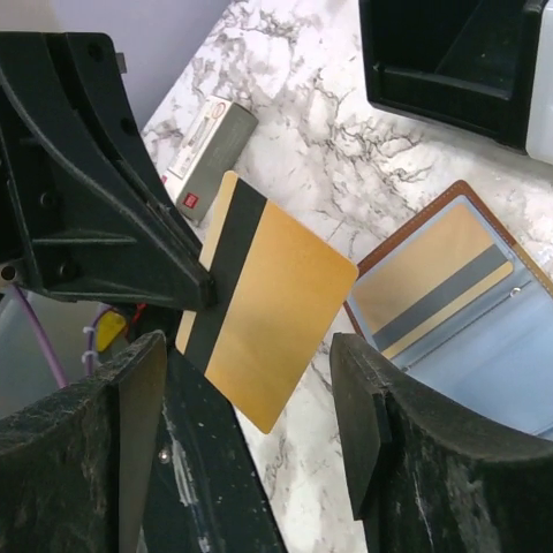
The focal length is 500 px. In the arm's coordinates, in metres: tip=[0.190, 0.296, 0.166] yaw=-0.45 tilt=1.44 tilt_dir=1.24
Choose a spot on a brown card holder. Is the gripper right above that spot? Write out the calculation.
Brown card holder: at (494, 311)
Going straight down, the gripper lands at: (276, 351)
Offset right in the picture ≈ 0.029 m
Offset up in the picture ≈ 0.048 m
Picture right, in the arm's axes = (cos(yaw), sin(yaw)) = (cos(-0.45), sin(-0.45)) = (0.900, -0.435)
Picture up, in the arm's axes = (-sin(yaw), cos(yaw)) = (0.435, 0.900)
Move = offset right × picture right + offset up × picture up = 0.029 × (0.900, -0.435) + 0.048 × (0.435, 0.900) = (0.047, 0.031) m
New position = tip + move = (0.190, 0.296) + (0.047, 0.031) = (0.237, 0.327) m
Length of the move = √(0.047² + 0.031²) = 0.056 m
Lined up (within 0.02 m)? 0.056 ≥ 0.02, so no
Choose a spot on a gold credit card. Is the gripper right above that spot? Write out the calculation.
Gold credit card: at (270, 300)
Going straight down, the gripper lands at: (276, 351)
Offset right in the picture ≈ 0.006 m
Offset up in the picture ≈ 0.014 m
Picture right, in the arm's axes = (cos(yaw), sin(yaw)) = (cos(-0.45), sin(-0.45)) = (0.900, -0.435)
Picture up, in the arm's axes = (-sin(yaw), cos(yaw)) = (0.435, 0.900)
Move = offset right × picture right + offset up × picture up = 0.006 × (0.900, -0.435) + 0.014 × (0.435, 0.900) = (0.011, 0.010) m
New position = tip + move = (0.190, 0.296) + (0.011, 0.010) = (0.201, 0.306) m
Length of the move = √(0.011² + 0.010²) = 0.015 m
Lined up (within 0.02 m)? 0.015 < 0.02, so yes
